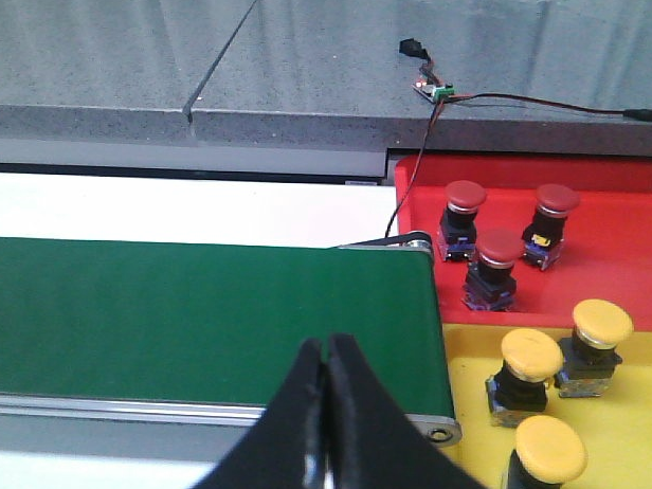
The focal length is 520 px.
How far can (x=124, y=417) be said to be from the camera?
0.328 meters

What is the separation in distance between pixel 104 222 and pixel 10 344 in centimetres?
23.5

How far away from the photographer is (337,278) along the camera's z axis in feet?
1.326

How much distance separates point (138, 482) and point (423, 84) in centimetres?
48.0

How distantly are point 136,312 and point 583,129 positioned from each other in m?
0.469

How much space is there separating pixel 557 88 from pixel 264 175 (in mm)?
354

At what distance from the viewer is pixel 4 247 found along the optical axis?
43.2 cm

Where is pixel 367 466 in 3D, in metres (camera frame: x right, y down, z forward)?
(0.005, 0.029, 0.068)

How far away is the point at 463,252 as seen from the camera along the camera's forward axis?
0.504 m

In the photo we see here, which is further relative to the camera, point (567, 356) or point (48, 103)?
point (48, 103)

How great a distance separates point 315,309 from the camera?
0.380m

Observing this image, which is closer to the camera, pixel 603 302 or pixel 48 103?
pixel 603 302

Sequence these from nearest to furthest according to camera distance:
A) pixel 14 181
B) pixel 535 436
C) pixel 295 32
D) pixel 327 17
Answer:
pixel 535 436 → pixel 14 181 → pixel 295 32 → pixel 327 17

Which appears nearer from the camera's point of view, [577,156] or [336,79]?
[577,156]

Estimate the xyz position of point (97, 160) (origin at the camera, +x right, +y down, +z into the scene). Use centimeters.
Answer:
(-27.6, -10.2, 63.1)

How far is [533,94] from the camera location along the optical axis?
1.935ft

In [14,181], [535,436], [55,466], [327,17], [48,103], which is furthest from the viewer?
[327,17]

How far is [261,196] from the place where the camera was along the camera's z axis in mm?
607

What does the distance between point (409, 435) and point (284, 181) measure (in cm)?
57.3

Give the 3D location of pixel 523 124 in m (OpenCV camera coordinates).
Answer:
(0.206, -0.125, 0.546)

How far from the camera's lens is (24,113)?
58.0cm

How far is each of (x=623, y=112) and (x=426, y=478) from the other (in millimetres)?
586

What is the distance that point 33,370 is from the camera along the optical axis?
0.340m
